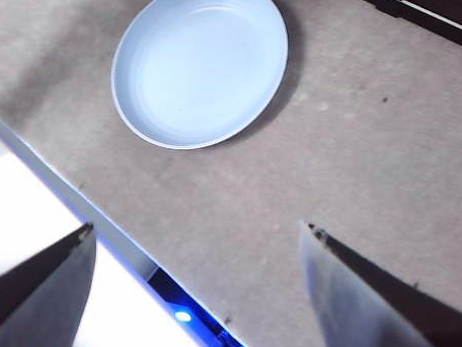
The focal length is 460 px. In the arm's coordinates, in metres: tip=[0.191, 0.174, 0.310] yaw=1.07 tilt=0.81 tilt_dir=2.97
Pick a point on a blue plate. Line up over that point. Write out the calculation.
Blue plate: at (202, 61)
Where the gripper would land: (312, 299)
Offset right in the picture ≈ -0.100 m
Offset up in the picture ≈ 0.251 m
Picture right, in the arm's axes = (cos(yaw), sin(yaw)) = (cos(1.07), sin(1.07)) = (0.480, 0.877)
Picture up, in the arm's axes = (-sin(yaw), cos(yaw)) = (-0.877, 0.480)
Move = offset right × picture right + offset up × picture up = -0.100 × (0.480, 0.877) + 0.251 × (-0.877, 0.480) = (-0.268, 0.033) m
New position = tip + move = (0.191, 0.174) + (-0.268, 0.033) = (-0.077, 0.207) m
Distance to move = √((-0.268)² + 0.033²) = 0.270 m
Lined up before moving (within 0.02 m)? 0.270 ≥ 0.02, so no
